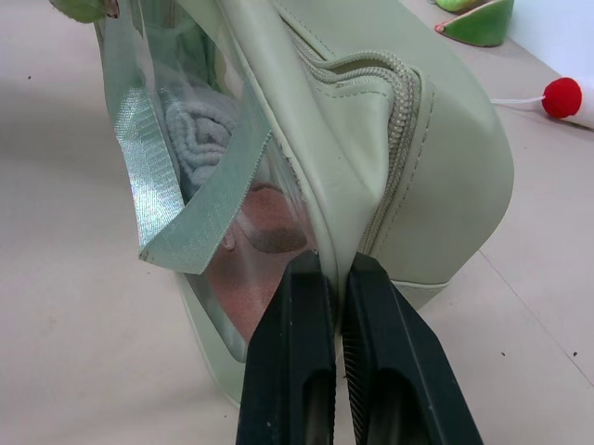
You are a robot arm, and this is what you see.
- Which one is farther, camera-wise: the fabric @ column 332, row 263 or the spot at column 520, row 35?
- the spot at column 520, row 35
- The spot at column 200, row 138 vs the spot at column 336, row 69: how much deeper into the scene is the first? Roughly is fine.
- 8 cm
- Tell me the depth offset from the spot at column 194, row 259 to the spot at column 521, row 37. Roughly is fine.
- 45 cm
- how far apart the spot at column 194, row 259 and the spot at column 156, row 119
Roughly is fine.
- 8 cm
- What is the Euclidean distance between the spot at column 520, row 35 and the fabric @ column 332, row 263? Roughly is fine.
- 68 cm
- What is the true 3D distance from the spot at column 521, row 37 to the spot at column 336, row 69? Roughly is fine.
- 63 cm
